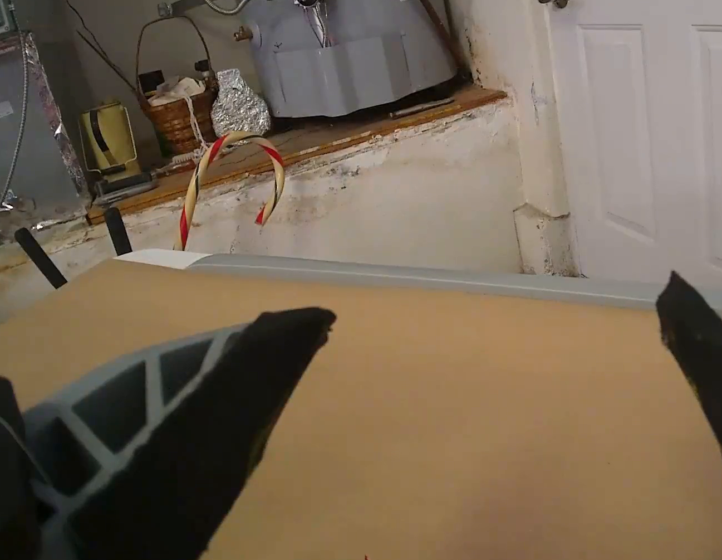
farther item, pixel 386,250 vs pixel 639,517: pixel 386,250
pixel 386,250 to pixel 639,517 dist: 1.35 m
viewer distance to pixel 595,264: 1.49 m
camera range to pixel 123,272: 0.49 m
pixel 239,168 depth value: 1.37 m
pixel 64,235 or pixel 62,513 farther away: pixel 64,235
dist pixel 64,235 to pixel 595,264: 1.36 m
